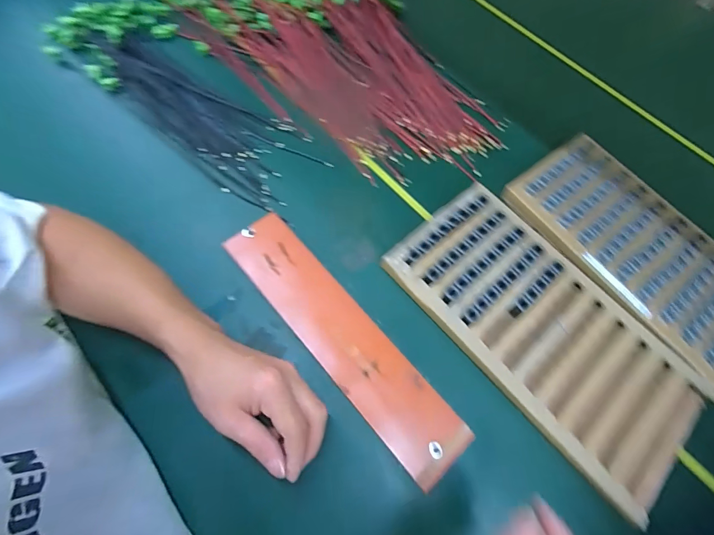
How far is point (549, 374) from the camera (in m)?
0.402
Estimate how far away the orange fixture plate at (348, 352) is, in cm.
40.6
